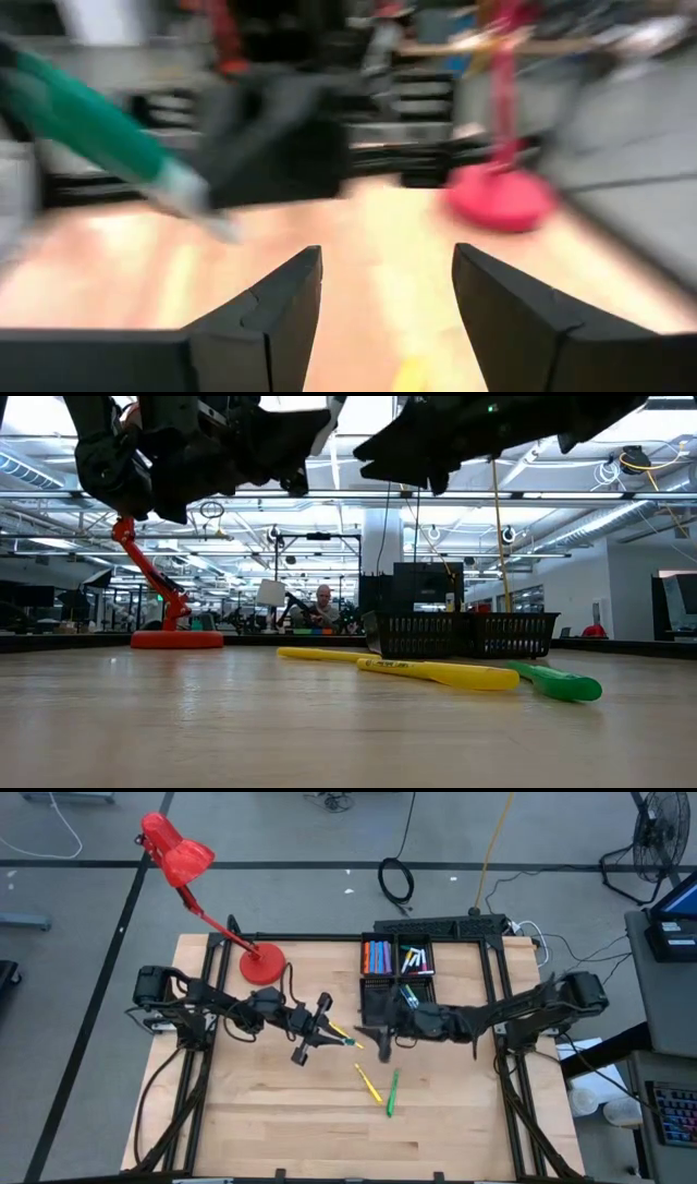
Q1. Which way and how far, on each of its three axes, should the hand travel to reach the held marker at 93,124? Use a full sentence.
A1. The three-part move needed to put the fingertips on the held marker at 93,124 is 6.9 centimeters left, 4.3 centimeters up and 1.6 centimeters back.

